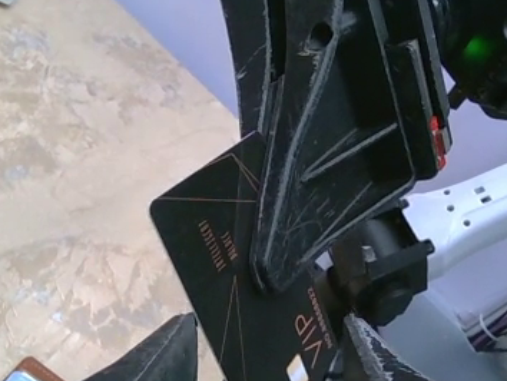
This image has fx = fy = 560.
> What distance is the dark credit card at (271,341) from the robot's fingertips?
1.9 centimeters
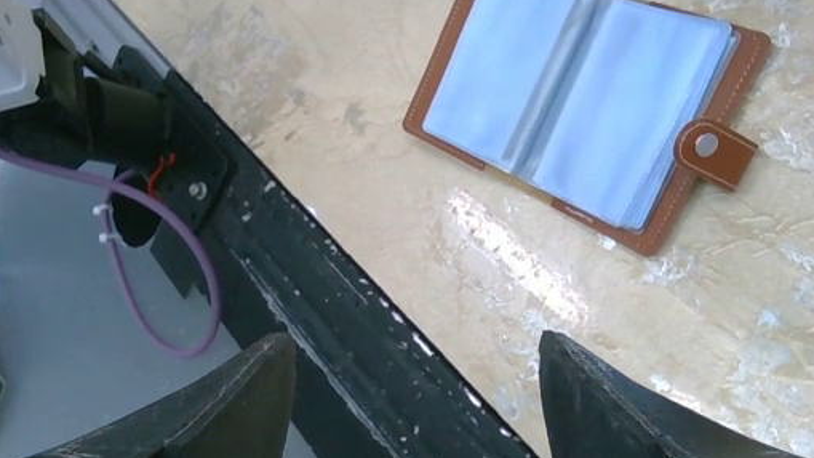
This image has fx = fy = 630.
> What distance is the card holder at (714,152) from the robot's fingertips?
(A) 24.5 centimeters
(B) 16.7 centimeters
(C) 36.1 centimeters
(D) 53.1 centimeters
(B) 16.7 centimeters
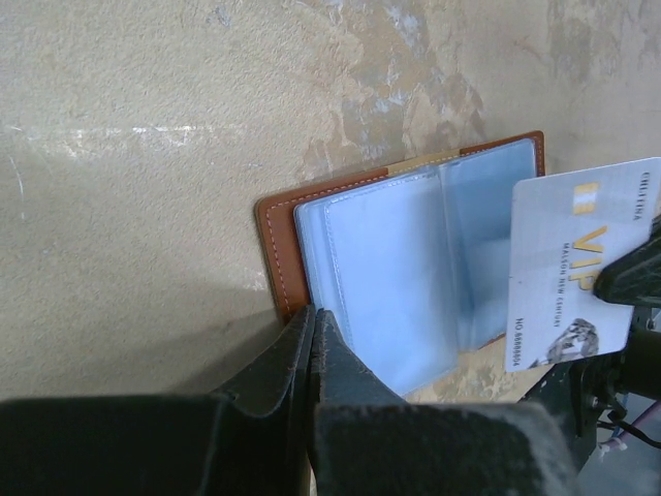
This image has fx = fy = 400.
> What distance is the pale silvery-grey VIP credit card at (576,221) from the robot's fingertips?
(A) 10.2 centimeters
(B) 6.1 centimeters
(A) 10.2 centimeters
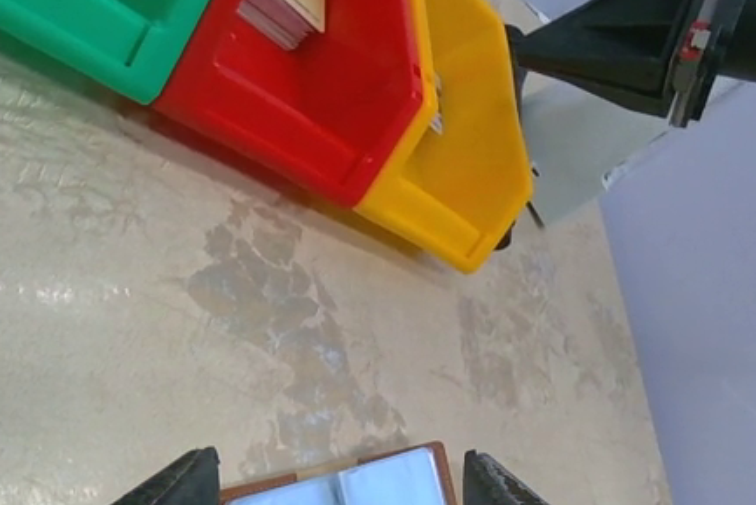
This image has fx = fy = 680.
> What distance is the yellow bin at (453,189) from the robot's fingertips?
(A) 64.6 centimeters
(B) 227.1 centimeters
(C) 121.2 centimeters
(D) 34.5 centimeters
(D) 34.5 centimeters
